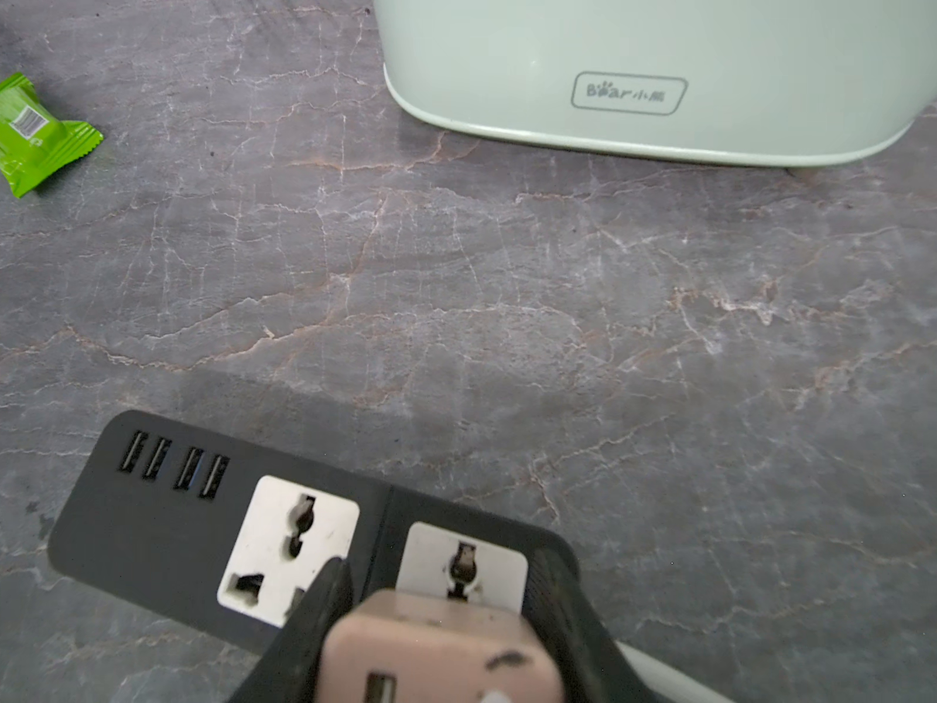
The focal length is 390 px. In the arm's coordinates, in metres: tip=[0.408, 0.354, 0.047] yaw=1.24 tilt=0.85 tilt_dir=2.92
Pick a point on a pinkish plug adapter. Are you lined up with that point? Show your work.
Pinkish plug adapter: pixel (425, 650)
Spot straight below the gripper: (442, 574)
Gap right in the picture ≈ 0.001 m
Gap up in the picture ≈ -0.007 m
Picture right, in the arm's axes = (cos(yaw), sin(yaw)) = (cos(1.24), sin(1.24)) = (0.325, 0.946)
Picture up, in the arm's axes = (-sin(yaw), cos(yaw)) = (-0.946, 0.325)
Move = gap right * picture right + gap up * picture up = 0.001 * (0.325, 0.946) + (-0.007) * (-0.946, 0.325) = (0.007, -0.001) m
Goal = tip + move = (0.408, 0.354) + (0.007, -0.001) = (0.415, 0.353) m
Length of the move = sqrt(0.007^2 + (-0.001)^2) = 0.007 m
Lined up (within 0.02 m)? 0.007 < 0.02, so yes
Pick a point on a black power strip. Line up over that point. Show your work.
Black power strip: pixel (145, 524)
Spot straight below the gripper: (442, 574)
Gap right in the picture ≈ -0.093 m
Gap up in the picture ≈ 0.010 m
Picture right, in the arm's axes = (cos(yaw), sin(yaw)) = (cos(1.24), sin(1.24)) = (0.325, 0.946)
Picture up, in the arm's axes = (-sin(yaw), cos(yaw)) = (-0.946, 0.325)
Move = gap right * picture right + gap up * picture up = -0.093 * (0.325, 0.946) + 0.010 * (-0.946, 0.325) = (-0.040, -0.085) m
Goal = tip + move = (0.408, 0.354) + (-0.040, -0.085) = (0.368, 0.269) m
Length of the move = sqrt((-0.040)^2 + (-0.085)^2) = 0.094 m
Lined up before moving (within 0.02 m)? 0.094 >= 0.02, so no
